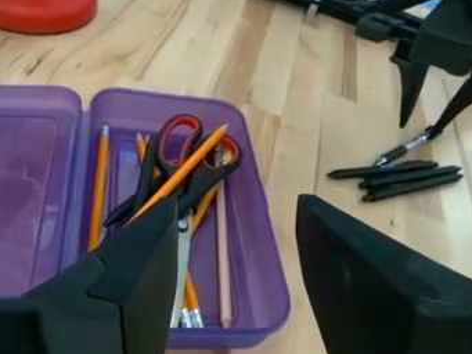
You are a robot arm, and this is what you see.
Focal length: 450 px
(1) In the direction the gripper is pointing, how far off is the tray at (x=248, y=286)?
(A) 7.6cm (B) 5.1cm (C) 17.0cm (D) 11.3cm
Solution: (C)
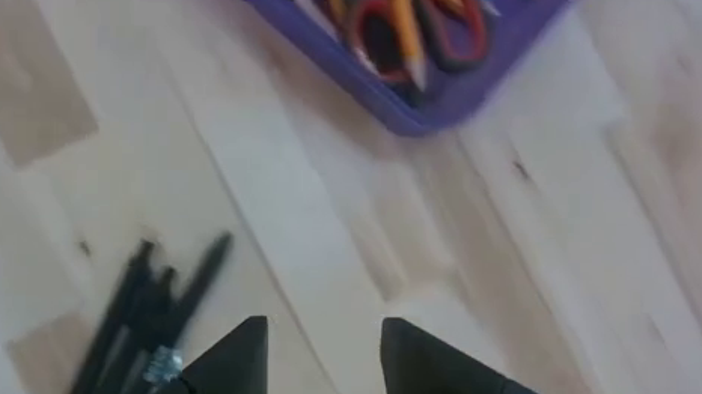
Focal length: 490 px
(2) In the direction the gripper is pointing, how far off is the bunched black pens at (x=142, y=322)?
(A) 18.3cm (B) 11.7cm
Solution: (B)
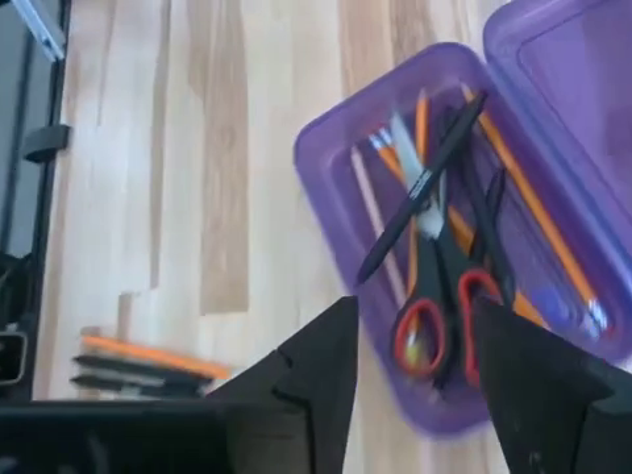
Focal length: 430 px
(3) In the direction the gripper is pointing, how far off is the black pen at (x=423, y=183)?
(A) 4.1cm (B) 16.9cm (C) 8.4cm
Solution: (B)
